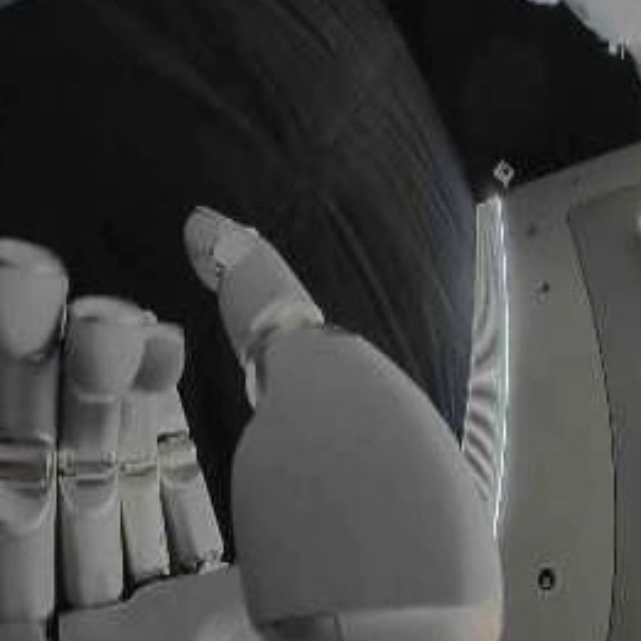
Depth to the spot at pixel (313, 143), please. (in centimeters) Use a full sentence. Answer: From where the picture was taken, the spot at pixel (313, 143) is about 113cm away.
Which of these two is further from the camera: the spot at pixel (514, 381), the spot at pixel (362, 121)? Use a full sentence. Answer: Of the two, the spot at pixel (514, 381) and the spot at pixel (362, 121), the farther is the spot at pixel (514, 381).
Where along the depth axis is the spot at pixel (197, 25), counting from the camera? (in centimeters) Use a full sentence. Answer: From the lens, the spot at pixel (197, 25) is about 82cm away.
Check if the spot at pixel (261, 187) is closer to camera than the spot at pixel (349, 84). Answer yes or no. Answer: Yes
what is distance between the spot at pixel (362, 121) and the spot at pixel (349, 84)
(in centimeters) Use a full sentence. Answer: The spot at pixel (362, 121) and the spot at pixel (349, 84) sit about 16cm from each other.
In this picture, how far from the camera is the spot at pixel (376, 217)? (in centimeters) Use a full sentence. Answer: In camera coordinates, the spot at pixel (376, 217) has a depth of 137cm.
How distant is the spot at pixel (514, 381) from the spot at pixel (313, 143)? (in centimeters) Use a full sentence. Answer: The Euclidean distance from the spot at pixel (313, 143) to the spot at pixel (514, 381) measures 151cm.
